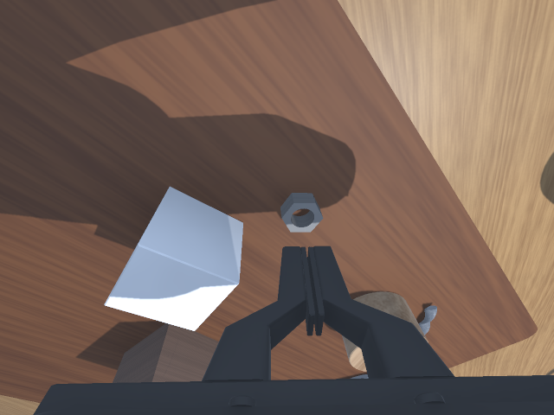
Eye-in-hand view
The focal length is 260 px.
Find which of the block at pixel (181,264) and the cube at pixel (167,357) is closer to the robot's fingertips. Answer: block
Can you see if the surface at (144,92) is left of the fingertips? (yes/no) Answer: Yes
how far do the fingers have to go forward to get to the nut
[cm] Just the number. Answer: 3
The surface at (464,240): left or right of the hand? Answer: right
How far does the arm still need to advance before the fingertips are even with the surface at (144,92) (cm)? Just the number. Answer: 3
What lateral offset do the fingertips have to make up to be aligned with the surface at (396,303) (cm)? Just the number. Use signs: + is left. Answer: -6
